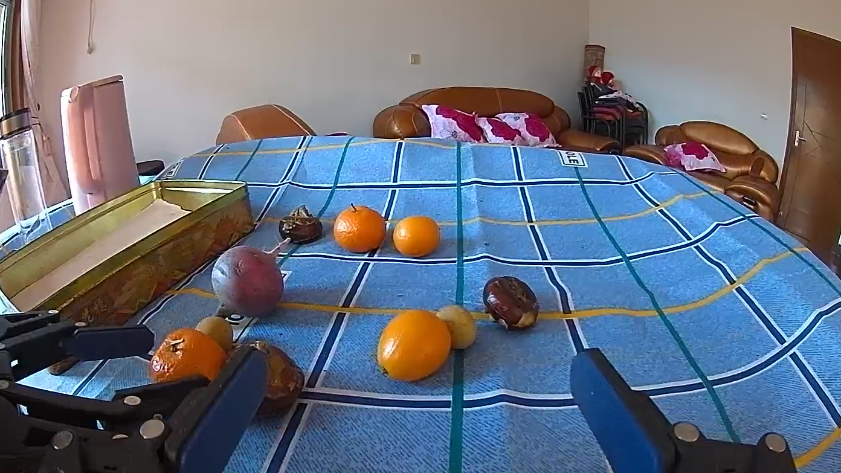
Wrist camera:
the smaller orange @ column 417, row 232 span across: 0.040 m
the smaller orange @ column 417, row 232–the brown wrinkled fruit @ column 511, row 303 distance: 0.120 m
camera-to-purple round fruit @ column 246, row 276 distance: 0.217 m
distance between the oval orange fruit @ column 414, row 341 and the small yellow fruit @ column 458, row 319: 0.035 m
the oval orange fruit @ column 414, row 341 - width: 0.039 m
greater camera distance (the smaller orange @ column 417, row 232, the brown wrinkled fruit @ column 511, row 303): the smaller orange
